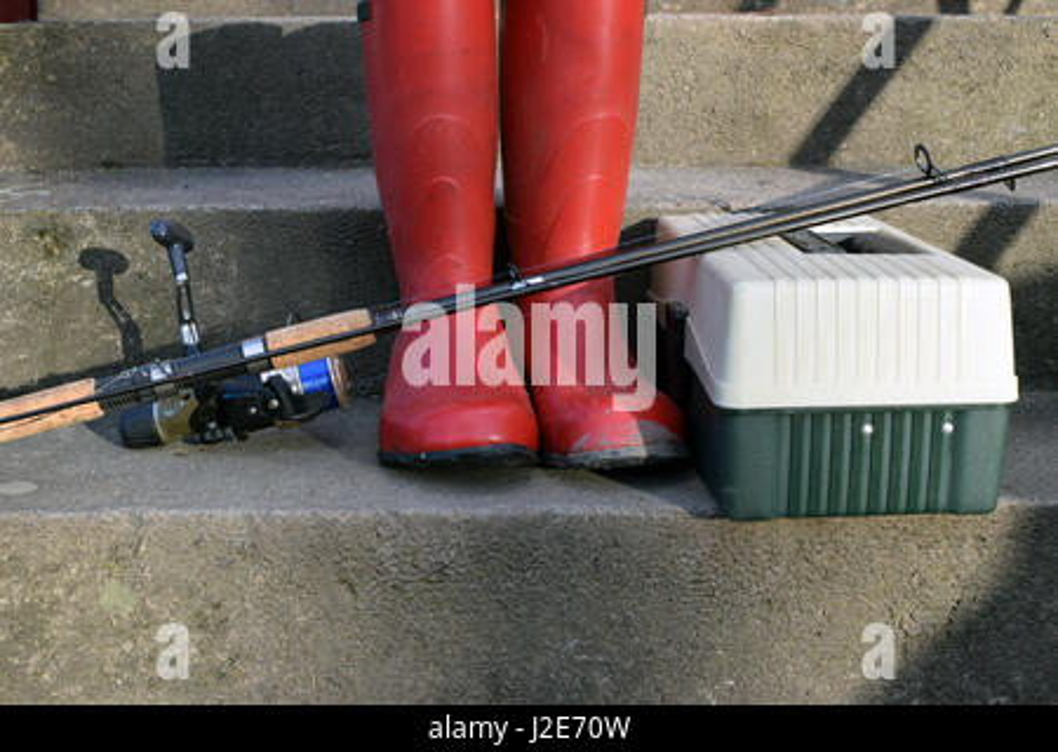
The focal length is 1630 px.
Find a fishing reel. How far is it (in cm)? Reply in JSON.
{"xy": [231, 393], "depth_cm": 115.1}
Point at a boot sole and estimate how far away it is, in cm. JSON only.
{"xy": [464, 457], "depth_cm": 108.4}
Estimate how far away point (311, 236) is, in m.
1.27
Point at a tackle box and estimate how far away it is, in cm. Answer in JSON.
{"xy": [840, 372], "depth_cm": 102.4}
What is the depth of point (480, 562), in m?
1.06
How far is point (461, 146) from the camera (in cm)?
113.7
